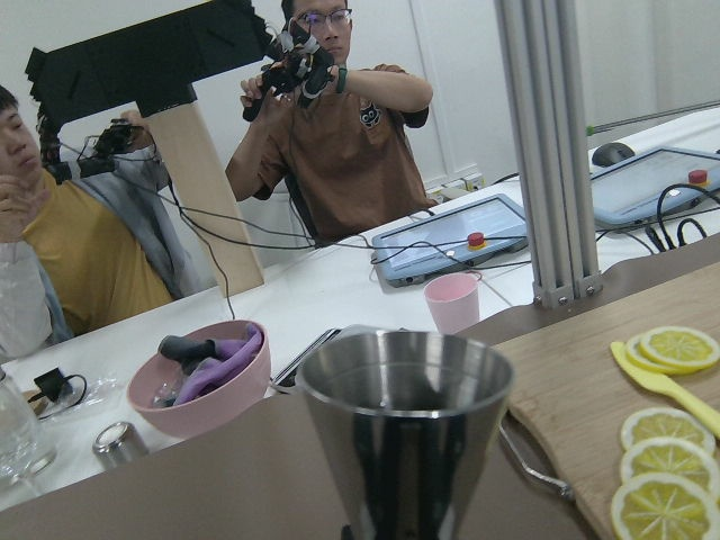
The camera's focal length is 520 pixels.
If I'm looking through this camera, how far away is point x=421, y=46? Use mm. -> Depth: 2306 millimeters.
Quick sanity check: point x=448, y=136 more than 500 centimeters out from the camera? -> no
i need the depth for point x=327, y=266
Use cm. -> About 113.8 centimeters.
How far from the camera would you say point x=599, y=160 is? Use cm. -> 118.6 centimeters, roughly.
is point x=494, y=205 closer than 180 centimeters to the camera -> yes
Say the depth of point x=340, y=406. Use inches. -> 5.9 inches from the camera.
